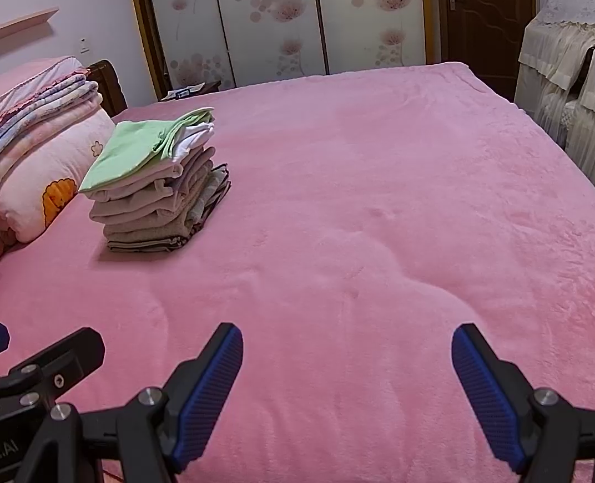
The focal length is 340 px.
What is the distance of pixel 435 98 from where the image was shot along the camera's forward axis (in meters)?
0.995

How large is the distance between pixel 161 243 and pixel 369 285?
0.391 m

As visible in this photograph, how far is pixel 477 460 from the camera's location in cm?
22.9

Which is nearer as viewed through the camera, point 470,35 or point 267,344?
point 267,344

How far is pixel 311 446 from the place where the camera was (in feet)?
0.914

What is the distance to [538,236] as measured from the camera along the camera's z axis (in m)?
0.427

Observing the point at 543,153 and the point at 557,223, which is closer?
the point at 557,223

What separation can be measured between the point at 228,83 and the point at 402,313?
7.956 ft

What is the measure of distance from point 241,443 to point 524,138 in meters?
0.845

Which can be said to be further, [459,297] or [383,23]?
[383,23]

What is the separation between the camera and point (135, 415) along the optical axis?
0.072 meters

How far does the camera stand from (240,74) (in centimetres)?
227.2

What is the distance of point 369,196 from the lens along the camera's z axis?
1.985ft

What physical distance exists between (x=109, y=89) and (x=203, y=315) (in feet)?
6.438

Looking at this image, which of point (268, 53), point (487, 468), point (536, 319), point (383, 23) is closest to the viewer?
point (487, 468)

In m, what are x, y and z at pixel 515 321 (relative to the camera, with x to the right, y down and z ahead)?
(0.248, 0.095, 0.324)

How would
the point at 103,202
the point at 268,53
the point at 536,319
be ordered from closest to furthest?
the point at 536,319 → the point at 103,202 → the point at 268,53

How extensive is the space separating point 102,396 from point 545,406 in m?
0.488

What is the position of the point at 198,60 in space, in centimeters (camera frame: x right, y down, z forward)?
(-80.0, -135.8, 225.1)

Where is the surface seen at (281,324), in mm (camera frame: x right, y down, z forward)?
(-21, 100, 402)

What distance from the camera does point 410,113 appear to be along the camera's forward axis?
3.041ft

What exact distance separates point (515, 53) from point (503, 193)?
272.7 centimetres

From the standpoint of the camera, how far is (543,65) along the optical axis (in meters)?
1.208
